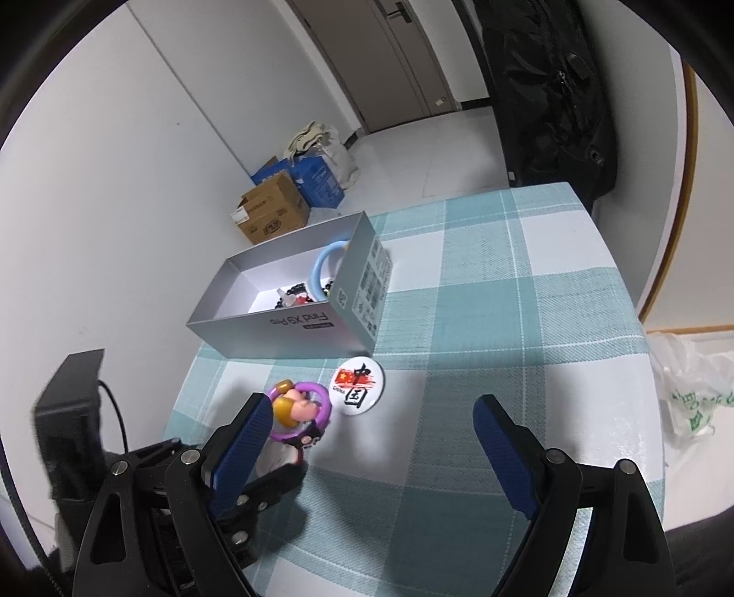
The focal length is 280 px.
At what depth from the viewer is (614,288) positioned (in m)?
0.142

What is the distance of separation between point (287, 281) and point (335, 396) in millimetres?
163

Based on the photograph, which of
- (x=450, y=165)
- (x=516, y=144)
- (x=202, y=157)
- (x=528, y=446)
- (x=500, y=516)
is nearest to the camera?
(x=528, y=446)

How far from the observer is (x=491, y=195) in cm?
26.1

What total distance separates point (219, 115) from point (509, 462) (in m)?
1.565

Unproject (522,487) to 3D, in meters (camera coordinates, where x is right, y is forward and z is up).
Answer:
(0.042, 0.062, -0.048)

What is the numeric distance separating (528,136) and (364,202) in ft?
3.477

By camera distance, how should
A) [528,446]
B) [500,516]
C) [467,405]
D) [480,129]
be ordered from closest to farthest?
[528,446]
[500,516]
[467,405]
[480,129]

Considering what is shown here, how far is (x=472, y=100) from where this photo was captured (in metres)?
1.657

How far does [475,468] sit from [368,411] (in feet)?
0.255

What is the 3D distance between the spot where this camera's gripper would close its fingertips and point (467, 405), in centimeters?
5.8

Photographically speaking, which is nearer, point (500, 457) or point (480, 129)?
point (500, 457)

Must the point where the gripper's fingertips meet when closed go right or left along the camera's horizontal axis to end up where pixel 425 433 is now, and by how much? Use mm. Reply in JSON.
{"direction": "right", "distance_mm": 28}

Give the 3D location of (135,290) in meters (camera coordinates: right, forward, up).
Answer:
(-0.830, 0.720, 0.101)

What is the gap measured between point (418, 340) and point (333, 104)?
2475 mm

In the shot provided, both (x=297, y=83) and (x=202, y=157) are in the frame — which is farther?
(x=297, y=83)

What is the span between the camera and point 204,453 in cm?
6.8

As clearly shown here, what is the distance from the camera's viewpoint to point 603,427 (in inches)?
4.10

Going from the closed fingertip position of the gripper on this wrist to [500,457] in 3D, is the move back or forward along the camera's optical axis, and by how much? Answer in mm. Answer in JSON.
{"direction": "back", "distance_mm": 51}

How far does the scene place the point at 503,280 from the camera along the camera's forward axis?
192 millimetres

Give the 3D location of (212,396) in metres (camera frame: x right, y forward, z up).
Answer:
(-0.169, 0.253, -0.080)

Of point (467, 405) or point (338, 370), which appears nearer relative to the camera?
point (467, 405)

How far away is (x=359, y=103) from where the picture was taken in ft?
6.276

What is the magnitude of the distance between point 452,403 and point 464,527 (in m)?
0.073

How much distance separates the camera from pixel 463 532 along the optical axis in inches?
4.24

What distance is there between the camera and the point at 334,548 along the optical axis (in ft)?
0.409

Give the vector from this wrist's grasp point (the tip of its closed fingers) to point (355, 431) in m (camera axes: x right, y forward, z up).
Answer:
(-0.013, 0.042, -0.035)
